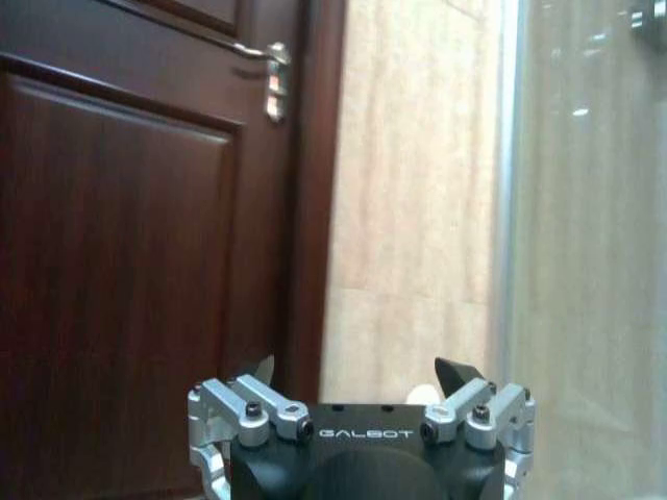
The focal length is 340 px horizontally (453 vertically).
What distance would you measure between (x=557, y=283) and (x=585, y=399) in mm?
299

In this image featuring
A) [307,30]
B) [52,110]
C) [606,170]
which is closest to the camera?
[52,110]

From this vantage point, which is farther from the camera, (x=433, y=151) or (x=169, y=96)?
(x=433, y=151)

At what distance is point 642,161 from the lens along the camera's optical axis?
1.20 meters

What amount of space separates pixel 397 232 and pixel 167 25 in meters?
0.60

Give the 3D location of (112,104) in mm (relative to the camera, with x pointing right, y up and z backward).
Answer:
(-429, 217, -671)

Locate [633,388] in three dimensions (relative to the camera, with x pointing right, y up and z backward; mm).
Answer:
(1011, -340, -1152)

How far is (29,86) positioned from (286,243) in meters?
0.50

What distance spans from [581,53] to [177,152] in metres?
1.19

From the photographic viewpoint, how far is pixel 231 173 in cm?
74.8

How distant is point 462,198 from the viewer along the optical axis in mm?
902

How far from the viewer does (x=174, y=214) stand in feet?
2.31

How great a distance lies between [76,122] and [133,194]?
0.441 feet

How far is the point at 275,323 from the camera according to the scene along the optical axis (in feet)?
2.49

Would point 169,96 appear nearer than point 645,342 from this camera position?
Yes

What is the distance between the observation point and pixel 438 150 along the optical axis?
883mm

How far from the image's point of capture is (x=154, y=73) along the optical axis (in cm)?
70.4

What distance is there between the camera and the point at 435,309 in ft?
2.79

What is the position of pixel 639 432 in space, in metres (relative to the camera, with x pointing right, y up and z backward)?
(1.032, -0.453, -1.155)

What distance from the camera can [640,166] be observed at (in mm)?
1194

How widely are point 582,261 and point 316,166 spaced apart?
845 mm

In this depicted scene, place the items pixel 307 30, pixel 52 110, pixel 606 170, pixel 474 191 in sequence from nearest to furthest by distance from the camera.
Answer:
pixel 52 110
pixel 307 30
pixel 474 191
pixel 606 170

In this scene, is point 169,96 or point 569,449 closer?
point 169,96
